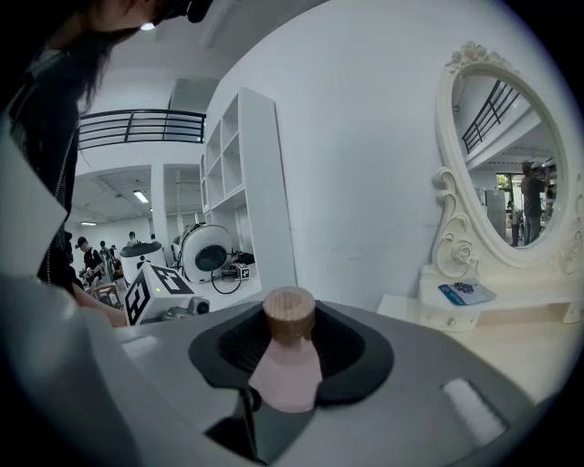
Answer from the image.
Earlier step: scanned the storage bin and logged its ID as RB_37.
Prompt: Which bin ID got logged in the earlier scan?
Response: The logged bin ID was RB_37.

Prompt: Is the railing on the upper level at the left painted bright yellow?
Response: No, that railing is black.

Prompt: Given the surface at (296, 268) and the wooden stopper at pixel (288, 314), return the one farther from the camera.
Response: surface at (296, 268)

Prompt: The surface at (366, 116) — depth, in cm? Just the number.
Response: 39.0

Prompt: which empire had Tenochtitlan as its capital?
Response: Tenochtitlan was the capital of the Aztec Empire.

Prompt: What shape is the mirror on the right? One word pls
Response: Oval

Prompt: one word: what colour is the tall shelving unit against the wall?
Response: White

